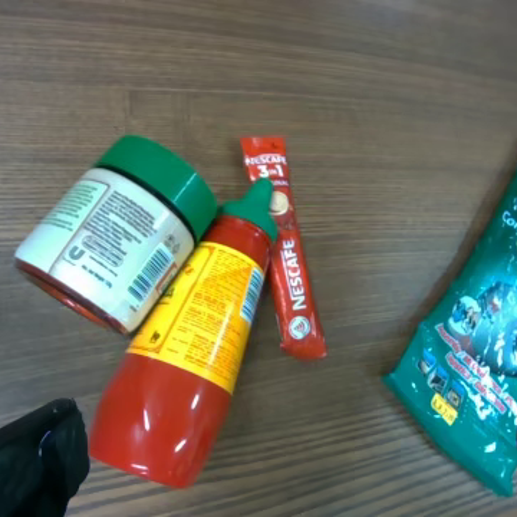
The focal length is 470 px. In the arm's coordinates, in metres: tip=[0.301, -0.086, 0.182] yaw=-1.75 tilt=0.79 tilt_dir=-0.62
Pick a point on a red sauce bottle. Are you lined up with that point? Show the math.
Red sauce bottle: at (162, 407)
Going straight down, the gripper lands at: (188, 395)
Error right in the picture ~ -0.011 m
Error up in the picture ~ -0.005 m
Picture right, in the arm's axes = (cos(yaw), sin(yaw)) = (cos(-1.75), sin(-1.75)) = (-0.178, -0.984)
Picture up, in the arm's axes = (-sin(yaw), cos(yaw)) = (0.984, -0.178)
Move = error right * picture right + error up * picture up = -0.011 * (-0.178, -0.984) + (-0.005) * (0.984, -0.178) = (-0.003, 0.012) m
New position = tip + move = (0.301, -0.086) + (-0.003, 0.012) = (0.298, -0.074) m
Length of the move = sqrt((-0.003)**2 + 0.012**2) = 0.012 m
Lined up (within 0.02 m)? 0.012 < 0.02, so yes
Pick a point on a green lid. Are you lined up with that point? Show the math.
Green lid: at (138, 157)
Going straight down, the gripper lands at: (188, 395)
Error right in the picture ~ -0.033 m
Error up in the picture ~ 0.112 m
Picture right, in the arm's axes = (cos(yaw), sin(yaw)) = (cos(-1.75), sin(-1.75)) = (-0.178, -0.984)
Picture up, in the arm's axes = (-sin(yaw), cos(yaw)) = (0.984, -0.178)
Move = error right * picture right + error up * picture up = -0.033 * (-0.178, -0.984) + 0.112 * (0.984, -0.178) = (0.116, 0.013) m
New position = tip + move = (0.301, -0.086) + (0.116, 0.013) = (0.417, -0.073) m
Length of the move = sqrt(0.116**2 + 0.013**2) = 0.117 m
Lined up (within 0.02 m)? 0.117 >= 0.02, so no
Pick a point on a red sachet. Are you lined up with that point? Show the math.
Red sachet: at (262, 148)
Going straight down, the gripper lands at: (188, 395)
Error right in the picture ~ 0.045 m
Error up in the picture ~ 0.159 m
Picture right, in the arm's axes = (cos(yaw), sin(yaw)) = (cos(-1.75), sin(-1.75)) = (-0.178, -0.984)
Picture up, in the arm's axes = (-sin(yaw), cos(yaw)) = (0.984, -0.178)
Move = error right * picture right + error up * picture up = 0.045 * (-0.178, -0.984) + 0.159 * (0.984, -0.178) = (0.148, -0.073) m
New position = tip + move = (0.301, -0.086) + (0.148, -0.073) = (0.449, -0.159) m
Length of the move = sqrt(0.148**2 + (-0.073)**2) = 0.165 m
Lined up (within 0.02 m)? 0.165 >= 0.02, so no
